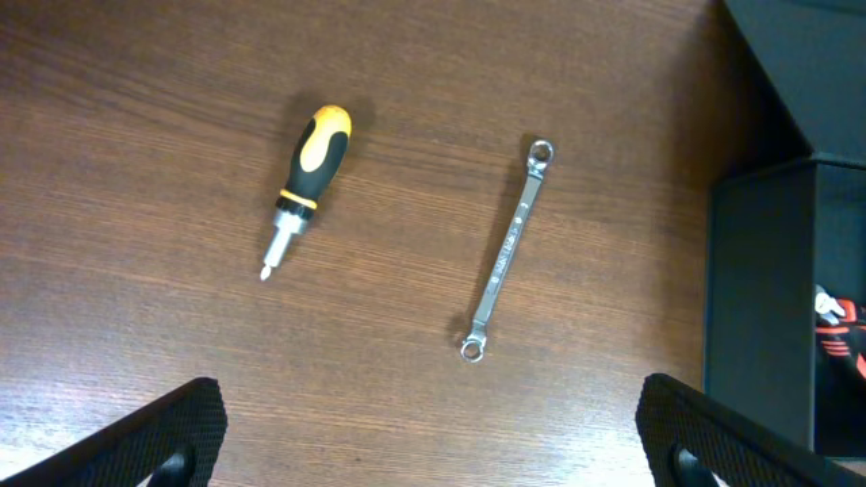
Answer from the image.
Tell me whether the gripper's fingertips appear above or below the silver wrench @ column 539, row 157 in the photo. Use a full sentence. The gripper's fingertips appear below the silver wrench @ column 539, row 157 in the photo.
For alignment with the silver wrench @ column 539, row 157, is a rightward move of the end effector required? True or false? true
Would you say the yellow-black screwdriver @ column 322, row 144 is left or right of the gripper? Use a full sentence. Aligning the TCP with the yellow-black screwdriver @ column 322, row 144 requires a shift to the left.
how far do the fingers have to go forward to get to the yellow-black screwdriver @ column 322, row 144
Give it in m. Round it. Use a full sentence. To be level with the yellow-black screwdriver @ column 322, row 144, the gripper must still advance 0.20 m.
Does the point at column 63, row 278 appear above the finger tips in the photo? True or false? True.
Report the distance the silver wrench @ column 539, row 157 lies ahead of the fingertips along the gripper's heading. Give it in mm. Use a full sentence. In the gripper's forward direction, the gap from the tips to the silver wrench @ column 539, row 157 measures 251 mm.
